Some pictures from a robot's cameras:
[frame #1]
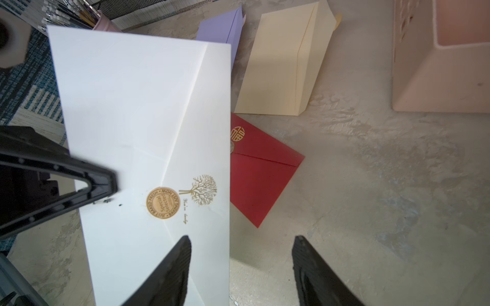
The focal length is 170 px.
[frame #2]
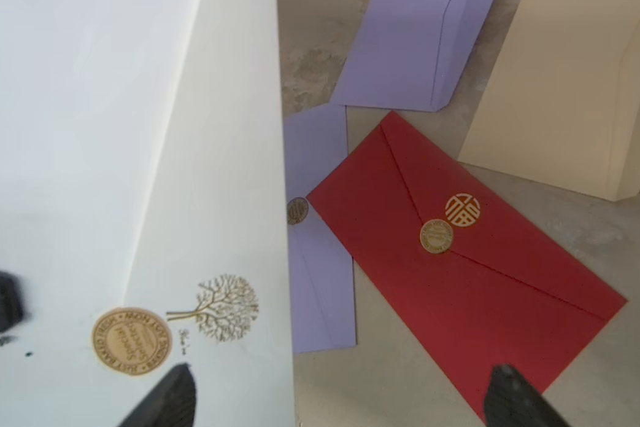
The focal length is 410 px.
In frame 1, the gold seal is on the left.
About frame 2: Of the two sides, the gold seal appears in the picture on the left.
